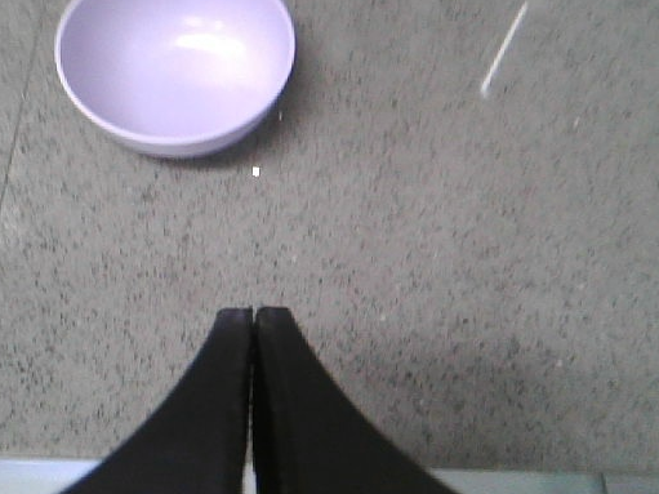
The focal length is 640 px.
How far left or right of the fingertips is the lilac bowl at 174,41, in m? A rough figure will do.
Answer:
Left 0.05 meters
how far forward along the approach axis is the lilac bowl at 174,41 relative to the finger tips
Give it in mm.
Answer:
Roughly 315 millimeters
